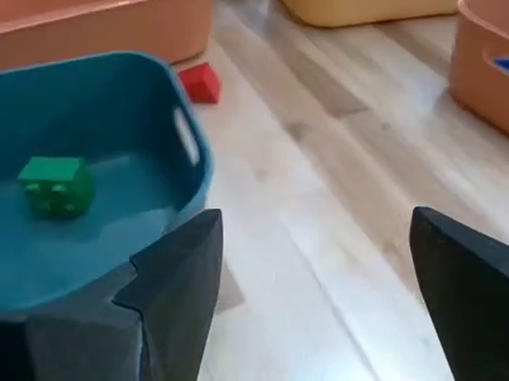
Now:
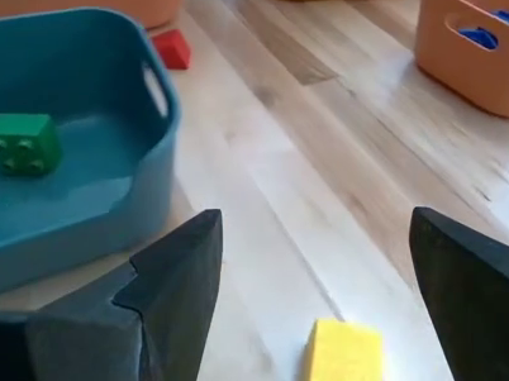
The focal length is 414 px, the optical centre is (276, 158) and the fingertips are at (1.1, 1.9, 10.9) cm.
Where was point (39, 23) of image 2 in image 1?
[74, 69]
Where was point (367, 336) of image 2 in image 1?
out of view
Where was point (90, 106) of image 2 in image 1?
[123, 146]
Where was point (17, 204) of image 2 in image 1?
[50, 247]
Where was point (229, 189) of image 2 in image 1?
[260, 232]
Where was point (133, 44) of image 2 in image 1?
[165, 87]
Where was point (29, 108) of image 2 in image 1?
[64, 148]
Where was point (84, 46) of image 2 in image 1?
[116, 89]
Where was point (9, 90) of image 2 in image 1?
[44, 133]
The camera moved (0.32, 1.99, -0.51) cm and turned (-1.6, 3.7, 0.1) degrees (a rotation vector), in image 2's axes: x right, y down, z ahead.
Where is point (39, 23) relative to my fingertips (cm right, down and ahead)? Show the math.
In image 1: (74, 69)
Lens distortion: small
With the camera's turn undone = (74, 69) rotated by (1.6, -3.7, -0.1) degrees = (38, 54)
Shift in y = 54 - 23 = 31 px
Pixels from centre = 54 - 158 = -104 px
Depth = (focal length * move down - pixels from centre * move ahead) / shift = (414 * 1.99 - (-104) * (-0.51)) / 31 = (823.86 - 53.04) / 31 = 770.82 / 31 = 24.9 cm
Right of the camera: about -14.4 cm
Down from the camera: about -8.2 cm
Offset = (right, down, depth) - fingertips = (-14.4, -8.2, 24.9) - (1.1, 1.9, 10.9) = (-15.5, -10.1, 14.0) cm
Between the fingers? no
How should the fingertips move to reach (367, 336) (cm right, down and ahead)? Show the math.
In image 1: out of view, so can't triangulate
Depth: about 17.8 cm
Right of the camera = (x - centre x) * depth / focal length = (367 - 276) * 17.8 / 414 = 3.9 cm
Down from the camera = (y - centre y) * depth / focal length = (336 - 158) * 17.8 / 414 = 7.7 cm
Offset = (right, down, depth) - fingertips = (3.9, 7.7, 17.8) - (1.1, 1.9, 10.9) = (2.8, 5.8, 6.9) cm
Between the fingers? no
